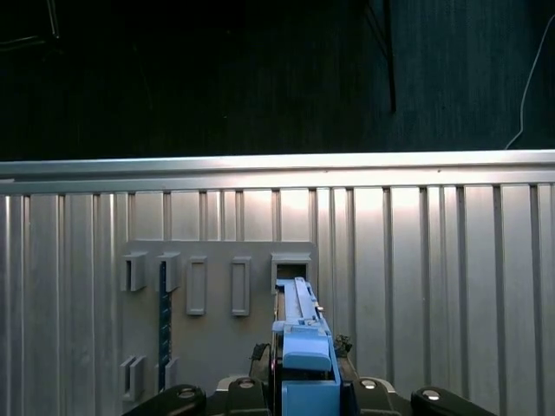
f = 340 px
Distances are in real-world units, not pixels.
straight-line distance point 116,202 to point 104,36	1.093 m
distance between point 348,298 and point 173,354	0.194 m
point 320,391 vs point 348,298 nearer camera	point 320,391
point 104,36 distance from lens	1.181 m
